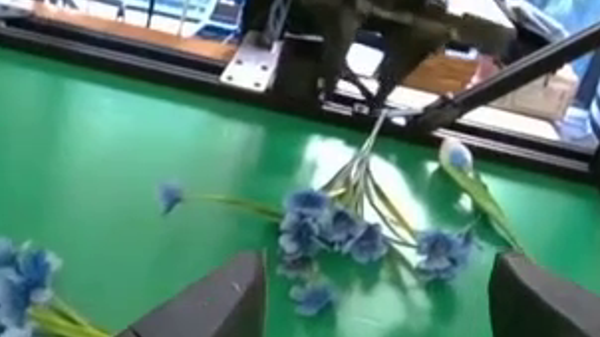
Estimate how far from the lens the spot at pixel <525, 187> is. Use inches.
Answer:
26.4
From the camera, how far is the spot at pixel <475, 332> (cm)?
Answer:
45.6
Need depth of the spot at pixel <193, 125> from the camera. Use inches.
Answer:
24.8
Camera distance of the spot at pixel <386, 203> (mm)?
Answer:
575
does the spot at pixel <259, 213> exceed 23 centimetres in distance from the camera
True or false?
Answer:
True
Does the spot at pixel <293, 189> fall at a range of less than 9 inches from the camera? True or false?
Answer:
False
